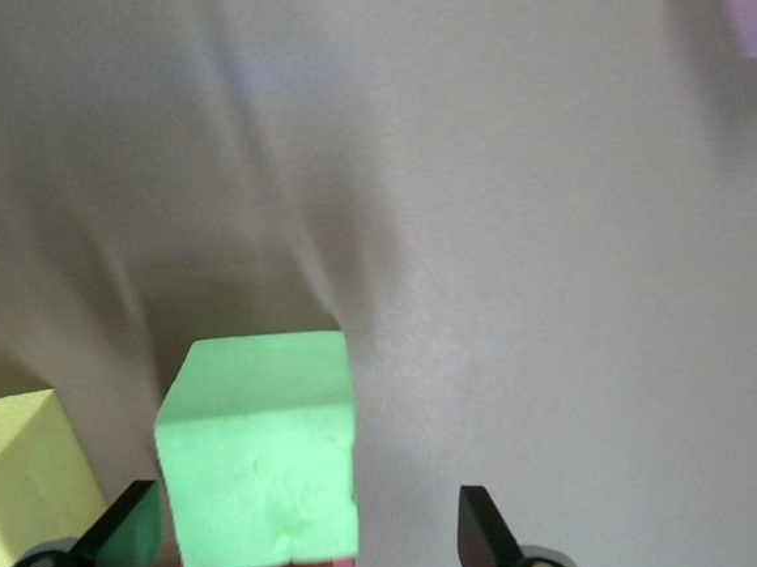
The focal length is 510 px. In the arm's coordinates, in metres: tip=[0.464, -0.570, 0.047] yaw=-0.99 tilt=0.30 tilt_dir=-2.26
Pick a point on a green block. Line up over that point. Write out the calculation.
Green block: at (255, 425)
Going straight down, the gripper lands at: (310, 510)
Offset right in the picture: about -0.015 m
Offset up in the picture: about 0.040 m
Picture right, in the arm's axes = (cos(yaw), sin(yaw)) = (cos(-0.99), sin(-0.99)) = (0.549, -0.836)
Picture up, in the arm's axes = (-sin(yaw), cos(yaw)) = (0.836, 0.549)
Move = offset right * picture right + offset up * picture up = -0.015 * (0.549, -0.836) + 0.040 * (0.836, 0.549) = (0.025, 0.035) m
New position = tip + move = (0.464, -0.570) + (0.025, 0.035) = (0.489, -0.535) m
Length of the move = sqrt(0.025^2 + 0.035^2) = 0.043 m
Lined up to begin with (within 0.02 m)? 0.043 >= 0.02, so no
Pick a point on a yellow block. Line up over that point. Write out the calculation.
Yellow block: at (8, 486)
Going straight down, the gripper lands at: (310, 510)
Offset right in the picture: about -0.099 m
Offset up in the picture: about 0.008 m
Picture right, in the arm's axes = (cos(yaw), sin(yaw)) = (cos(-0.99), sin(-0.99)) = (0.549, -0.836)
Picture up, in the arm's axes = (-sin(yaw), cos(yaw)) = (0.836, 0.549)
Move = offset right * picture right + offset up * picture up = -0.099 * (0.549, -0.836) + 0.008 * (0.836, 0.549) = (-0.048, 0.087) m
New position = tip + move = (0.464, -0.570) + (-0.048, 0.087) = (0.416, -0.483) m
Length of the move = sqrt((-0.048)^2 + 0.087^2) = 0.099 m
Lined up to begin with (within 0.02 m)? 0.099 >= 0.02, so no
